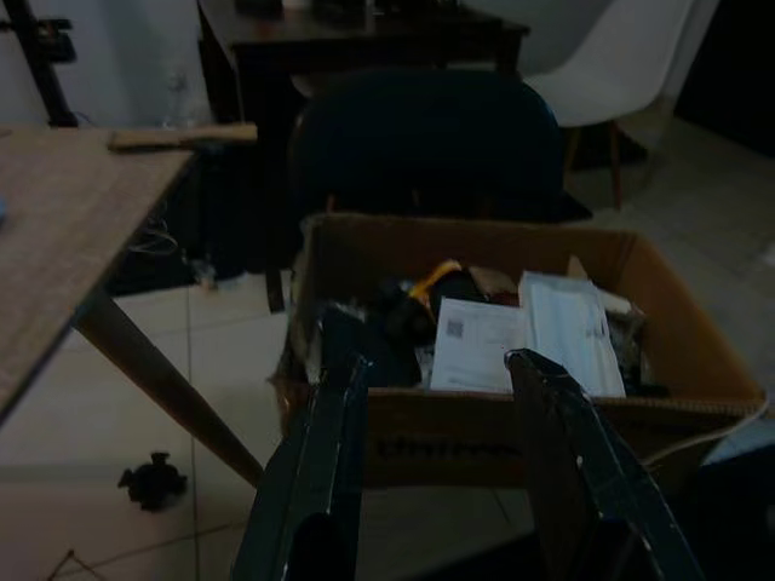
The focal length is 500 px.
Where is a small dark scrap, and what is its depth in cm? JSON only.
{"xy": [154, 481], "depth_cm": 90.5}
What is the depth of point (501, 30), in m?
1.095
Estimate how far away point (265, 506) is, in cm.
6.8
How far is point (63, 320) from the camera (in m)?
0.305
